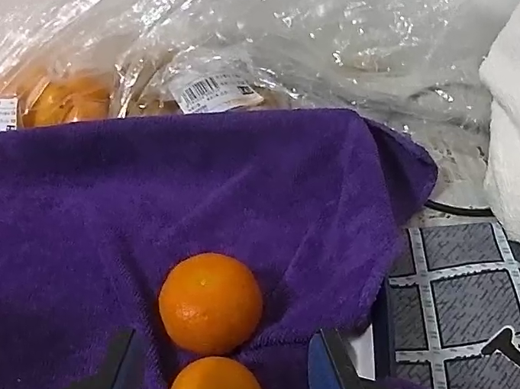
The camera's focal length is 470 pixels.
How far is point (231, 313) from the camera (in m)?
0.17
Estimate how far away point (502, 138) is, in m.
0.21
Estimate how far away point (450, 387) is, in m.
0.16
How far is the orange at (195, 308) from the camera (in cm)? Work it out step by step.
Physical size ≈ 3.8 cm
Edge pixels: (162, 321), (258, 287)
Apparent size = √((258 − 162)² + (321 − 287)²) = 102 px
Distance from the camera = focal length × physical size ÷ apparent size = 470 × 3.8 ÷ 102 = 17.5 cm
